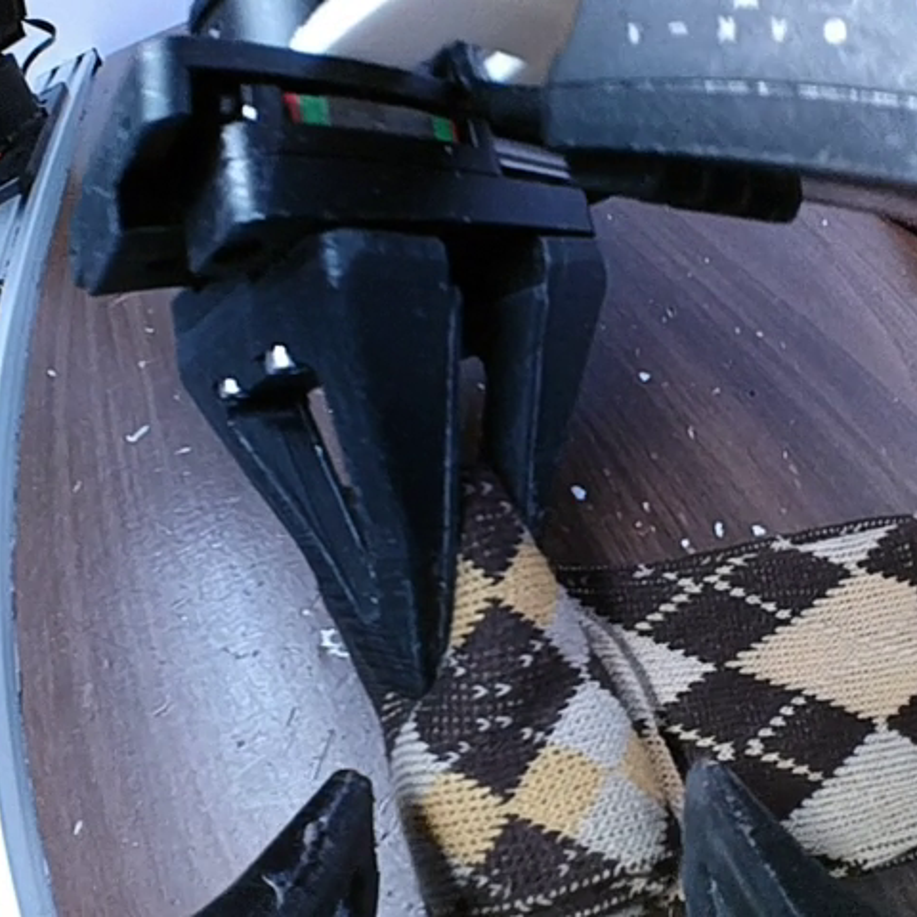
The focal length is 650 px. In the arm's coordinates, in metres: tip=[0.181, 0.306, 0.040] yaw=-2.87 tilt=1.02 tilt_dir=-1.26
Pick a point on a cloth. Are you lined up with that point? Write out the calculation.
Cloth: pixel (881, 669)
Where the gripper would land if lowered vertically: (529, 802)
Error right in the image ~ 0.072 m
Error up in the image ~ 0.020 m
Image right, in the arm's axes = (cos(yaw), sin(yaw)) = (cos(-2.87), sin(-2.87)) = (-0.963, -0.268)
Image up, in the arm's axes = (-sin(yaw), cos(yaw)) = (0.268, -0.963)
Move = error right * image right + error up * image up = 0.072 * (-0.963, -0.268) + 0.020 * (0.268, -0.963) = (-0.064, -0.039) m
New position = tip + move = (0.181, 0.306) + (-0.064, -0.039) = (0.117, 0.267) m
Length of the move = sqrt((-0.064)**2 + (-0.039)**2) = 0.075 m
Lined up (within 0.02 m)? 0.075 >= 0.02, so no
